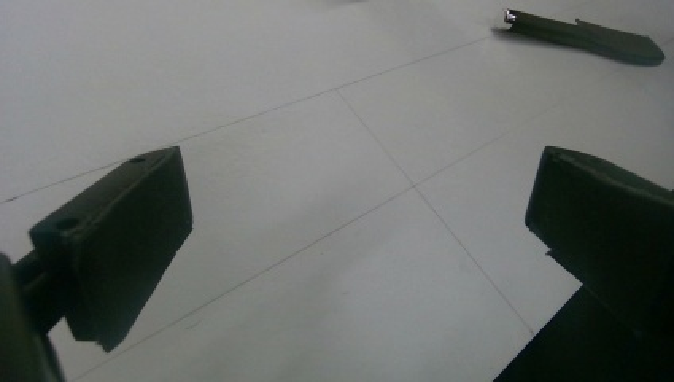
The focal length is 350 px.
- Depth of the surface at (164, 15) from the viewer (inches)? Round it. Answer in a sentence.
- The surface at (164, 15) sits 10 in from the camera.
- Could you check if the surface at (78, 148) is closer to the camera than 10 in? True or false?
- True
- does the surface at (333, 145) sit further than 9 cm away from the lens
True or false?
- True
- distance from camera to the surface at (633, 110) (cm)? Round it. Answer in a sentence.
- The distance from the camera to the surface at (633, 110) is 32 cm.
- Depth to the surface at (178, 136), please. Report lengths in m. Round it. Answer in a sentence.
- The range from the camera to the surface at (178, 136) is 0.20 m.
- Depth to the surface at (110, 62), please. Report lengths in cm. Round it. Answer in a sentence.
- The camera sees the surface at (110, 62) at a depth of 22 cm.
